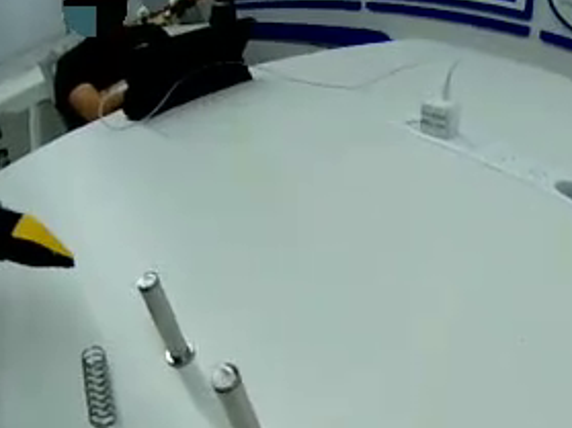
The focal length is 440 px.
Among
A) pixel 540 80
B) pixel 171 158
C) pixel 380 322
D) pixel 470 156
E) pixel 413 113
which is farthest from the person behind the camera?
pixel 540 80

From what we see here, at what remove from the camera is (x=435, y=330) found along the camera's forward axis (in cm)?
22.3

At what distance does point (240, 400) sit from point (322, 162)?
0.984ft

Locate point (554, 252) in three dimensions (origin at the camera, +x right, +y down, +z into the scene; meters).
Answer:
(0.194, 0.020, 0.273)

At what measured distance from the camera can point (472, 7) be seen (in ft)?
6.596

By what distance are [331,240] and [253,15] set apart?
389.3 centimetres

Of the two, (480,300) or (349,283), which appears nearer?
(480,300)

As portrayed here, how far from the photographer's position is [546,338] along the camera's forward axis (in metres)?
0.207

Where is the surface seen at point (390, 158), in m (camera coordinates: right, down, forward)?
(0.099, -0.056, 0.416)

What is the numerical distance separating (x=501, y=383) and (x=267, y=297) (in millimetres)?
147

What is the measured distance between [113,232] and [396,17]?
8.490ft

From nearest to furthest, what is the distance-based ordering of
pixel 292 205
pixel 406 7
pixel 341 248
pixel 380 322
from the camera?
pixel 380 322
pixel 341 248
pixel 292 205
pixel 406 7

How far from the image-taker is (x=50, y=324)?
0.276 metres

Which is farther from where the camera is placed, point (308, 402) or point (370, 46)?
point (370, 46)

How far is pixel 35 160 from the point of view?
2.021 feet

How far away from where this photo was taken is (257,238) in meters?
0.322

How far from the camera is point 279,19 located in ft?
11.239

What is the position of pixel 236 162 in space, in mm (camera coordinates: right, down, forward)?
(-51, -54, 446)

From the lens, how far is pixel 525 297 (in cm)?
23.7

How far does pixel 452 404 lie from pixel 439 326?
0.054m

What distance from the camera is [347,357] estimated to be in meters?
0.216

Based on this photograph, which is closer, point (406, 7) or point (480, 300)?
point (480, 300)

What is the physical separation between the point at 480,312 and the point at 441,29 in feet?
7.980
